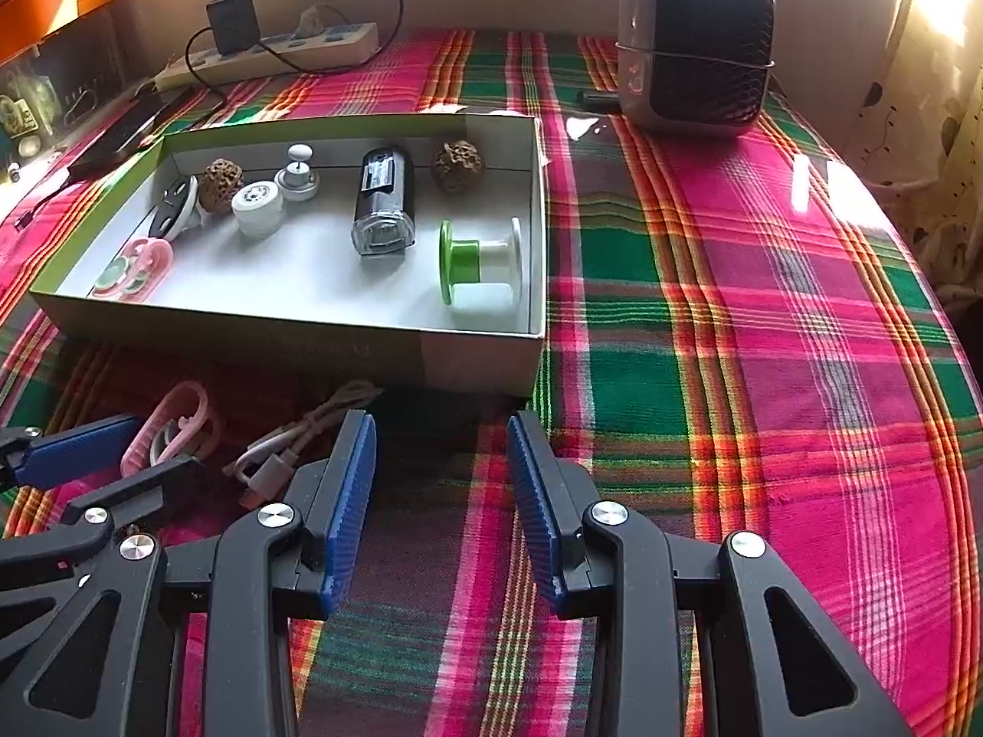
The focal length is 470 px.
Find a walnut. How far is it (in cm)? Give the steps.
Position in the image: (459, 167)
Edges: (432, 175), (481, 157)
Span in pixels = sqrt((481 - 432)^2 + (175 - 157)^2) = 52 px
True span ≈ 2.6 cm
Distance = focal length * true span / span in pixels = 470 * 2.6 / 52 = 23.5 cm
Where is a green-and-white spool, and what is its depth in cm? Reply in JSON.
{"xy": [467, 260], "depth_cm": 17.5}
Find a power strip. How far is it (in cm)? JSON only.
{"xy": [352, 43], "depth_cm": 39.0}
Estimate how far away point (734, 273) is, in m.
0.198
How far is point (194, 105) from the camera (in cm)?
39.8
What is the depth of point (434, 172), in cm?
23.4
